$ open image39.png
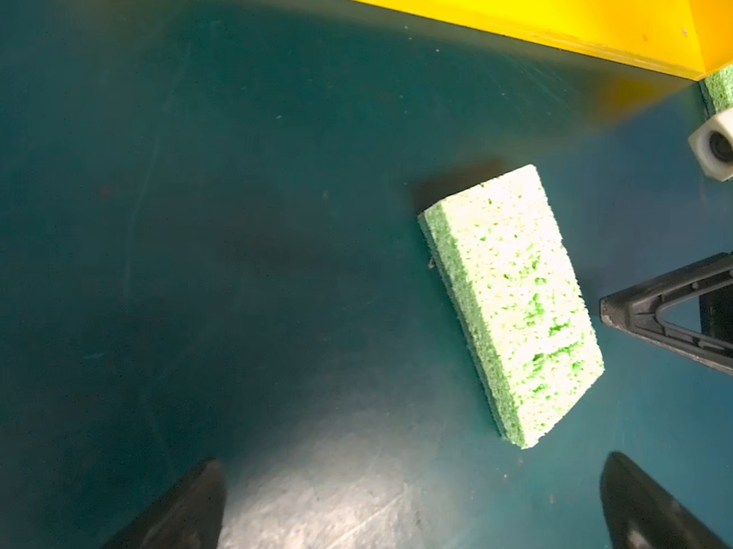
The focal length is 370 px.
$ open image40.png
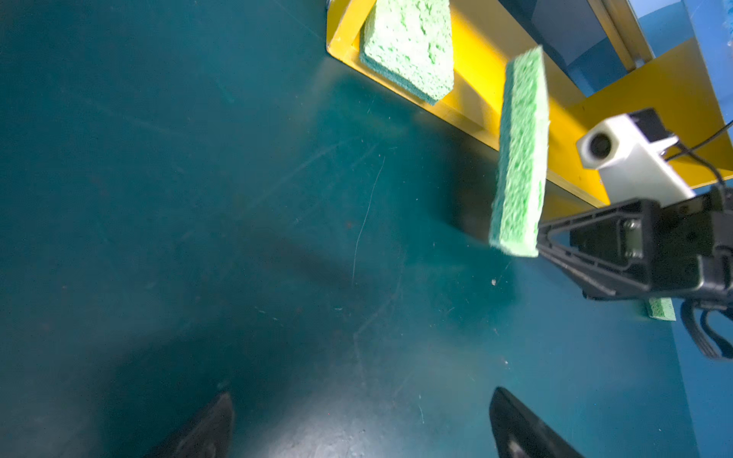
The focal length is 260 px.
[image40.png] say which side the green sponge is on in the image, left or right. right
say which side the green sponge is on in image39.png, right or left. right
